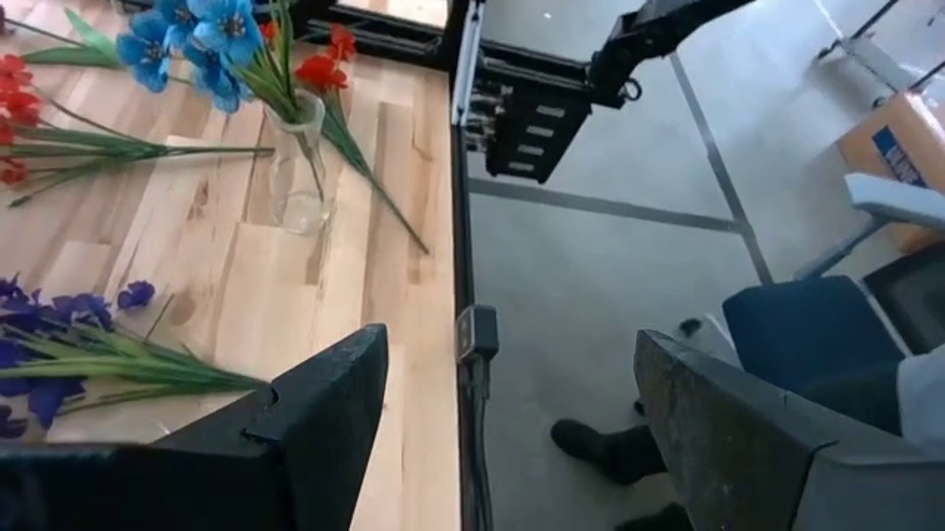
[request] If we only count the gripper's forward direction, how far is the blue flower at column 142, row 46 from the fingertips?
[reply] ~15.2cm
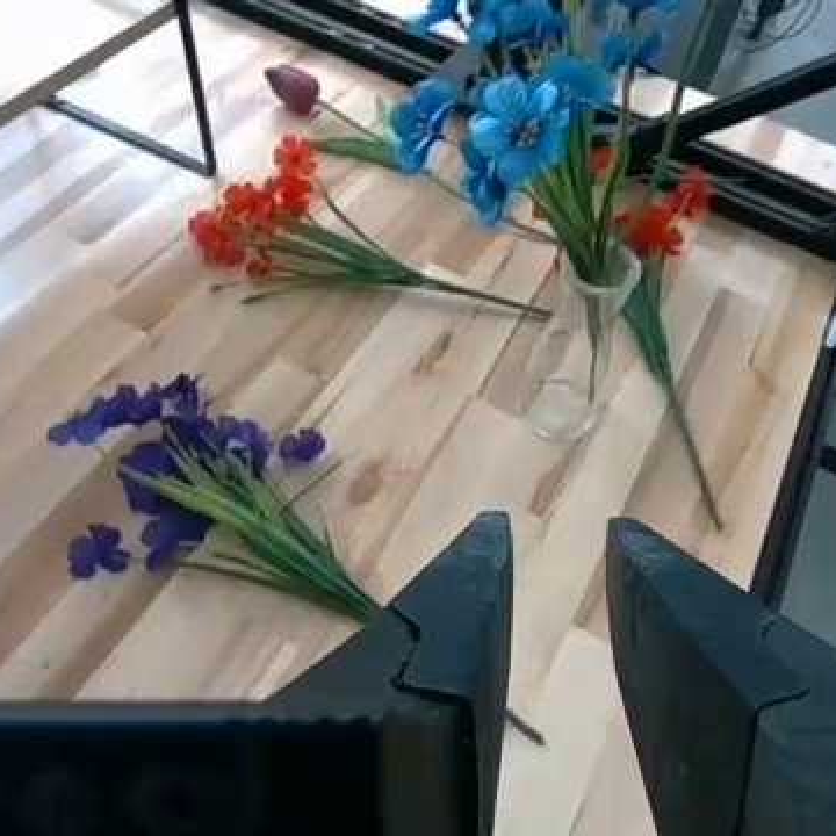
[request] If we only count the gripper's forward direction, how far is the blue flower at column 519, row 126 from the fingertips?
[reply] ~24.9cm
